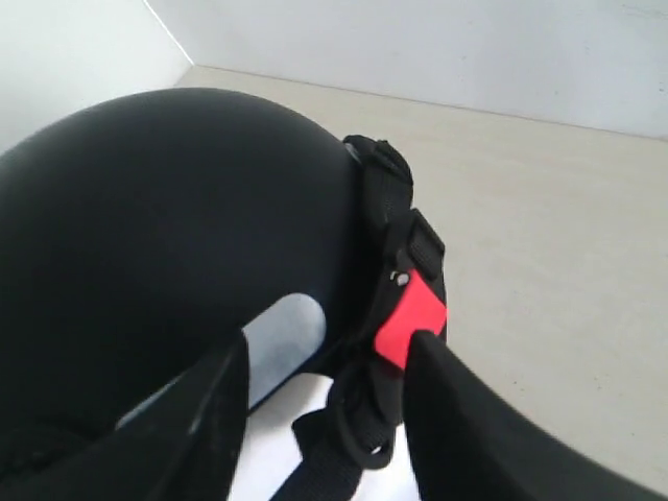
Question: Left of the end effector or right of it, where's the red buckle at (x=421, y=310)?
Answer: Right, as far as I can tell.

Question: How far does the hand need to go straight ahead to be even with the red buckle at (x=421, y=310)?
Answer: 0.04 meters from the fingertips.

